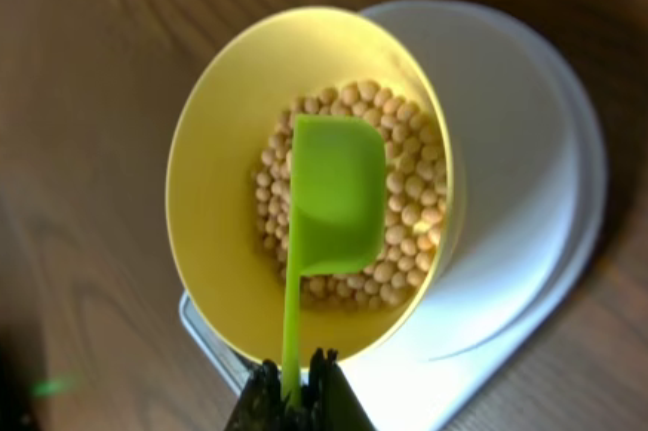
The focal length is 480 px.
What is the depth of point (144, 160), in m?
0.34
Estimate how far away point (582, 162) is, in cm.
14.9
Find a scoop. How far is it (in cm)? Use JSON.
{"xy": [337, 185], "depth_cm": 11.7}
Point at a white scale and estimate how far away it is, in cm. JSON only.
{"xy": [512, 95], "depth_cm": 15.7}
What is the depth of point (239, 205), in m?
0.21
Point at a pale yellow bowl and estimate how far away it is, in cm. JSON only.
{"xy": [310, 49], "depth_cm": 17.4}
